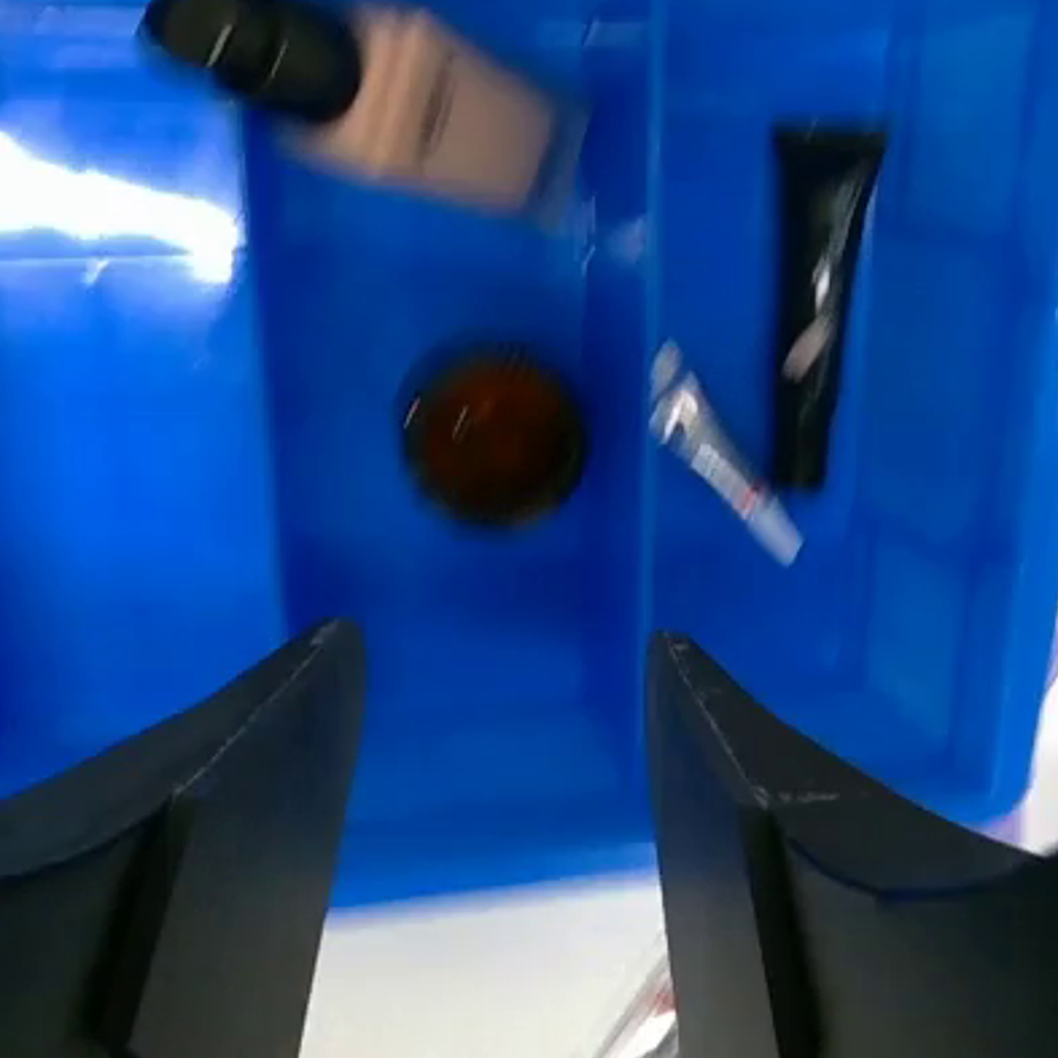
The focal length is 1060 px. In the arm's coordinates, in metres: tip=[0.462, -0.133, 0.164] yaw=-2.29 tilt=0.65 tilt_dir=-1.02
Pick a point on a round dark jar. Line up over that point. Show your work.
Round dark jar: pixel (494, 432)
Going straight down, the gripper lands at: (415, 483)
Gap right in the picture: about 0.018 m
Gap up in the picture: about 0.013 m
Picture right, in the arm's axes = (cos(yaw), sin(yaw)) = (cos(-2.29), sin(-2.29)) = (-0.659, -0.752)
Picture up, in the arm's axes = (-sin(yaw), cos(yaw)) = (0.752, -0.659)
Move = gap right * picture right + gap up * picture up = 0.018 * (-0.659, -0.752) + 0.013 * (0.752, -0.659) = (-0.002, -0.022) m
New position = tip + move = (0.462, -0.133) + (-0.002, -0.022) = (0.460, -0.155) m
Distance to move = sqrt((-0.002)^2 + (-0.022)^2) = 0.022 m
Lined up to begin with (within 0.02 m)? 0.022 >= 0.02, so no
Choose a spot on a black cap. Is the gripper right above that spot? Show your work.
Black cap: pixel (286, 55)
Going straight down, the gripper lands at: (415, 483)
Gap right in the picture: about -0.025 m
Gap up in the picture: about 0.087 m
Picture right, in the arm's axes = (cos(yaw), sin(yaw)) = (cos(-2.29), sin(-2.29)) = (-0.659, -0.752)
Picture up, in the arm's axes = (-sin(yaw), cos(yaw)) = (0.752, -0.659)
Move = gap right * picture right + gap up * picture up = -0.025 * (-0.659, -0.752) + 0.087 * (0.752, -0.659) = (0.082, -0.039) m
New position = tip + move = (0.462, -0.133) + (0.082, -0.039) = (0.544, -0.172) m
Distance to move = sqrt(0.082^2 + (-0.039)^2) = 0.091 m
Lined up (within 0.02 m)? 0.091 >= 0.02, so no
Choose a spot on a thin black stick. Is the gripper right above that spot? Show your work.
Thin black stick: pixel (817, 305)
Going straight down, the gripper lands at: (415, 483)
Gap right in the picture: about 0.107 m
Gap up in the picture: about 0.040 m
Picture right, in the arm's axes = (cos(yaw), sin(yaw)) = (cos(-2.29), sin(-2.29)) = (-0.659, -0.752)
Picture up, in the arm's axes = (-sin(yaw), cos(yaw)) = (0.752, -0.659)
Move = gap right * picture right + gap up * picture up = 0.107 * (-0.659, -0.752) + 0.040 * (0.752, -0.659) = (-0.040, -0.107) m
New position = tip + move = (0.462, -0.133) + (-0.040, -0.107) = (0.422, -0.240) m
Distance to move = sqrt((-0.040)^2 + (-0.107)^2) = 0.114 m
Lined up (within 0.02 m)? 0.114 >= 0.02, so no
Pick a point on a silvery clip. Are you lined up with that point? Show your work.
Silvery clip: pixel (725, 456)
Going straight down, the gripper lands at: (415, 483)
Gap right in the picture: about 0.087 m
Gap up in the picture: about -0.001 m
Picture right, in the arm's axes = (cos(yaw), sin(yaw)) = (cos(-2.29), sin(-2.29)) = (-0.659, -0.752)
Picture up, in the arm's axes = (-sin(yaw), cos(yaw)) = (0.752, -0.659)
Move = gap right * picture right + gap up * picture up = 0.087 * (-0.659, -0.752) + (-0.001) * (0.752, -0.659) = (-0.058, -0.065) m
New position = tip + move = (0.462, -0.133) + (-0.058, -0.065) = (0.404, -0.198) m
Distance to move = sqrt((-0.058)^2 + (-0.065)^2) = 0.087 m
Lined up (within 0.02 m)? 0.087 >= 0.02, so no
